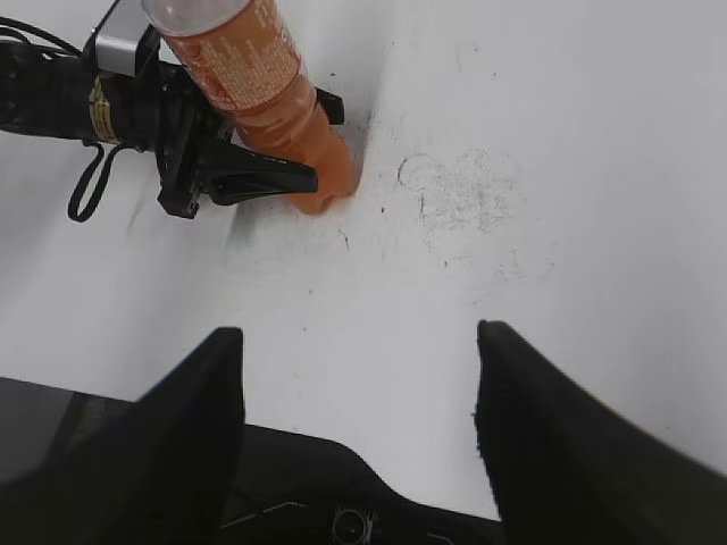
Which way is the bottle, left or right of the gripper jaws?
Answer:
Left
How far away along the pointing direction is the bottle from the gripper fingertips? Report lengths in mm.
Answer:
About 192 mm
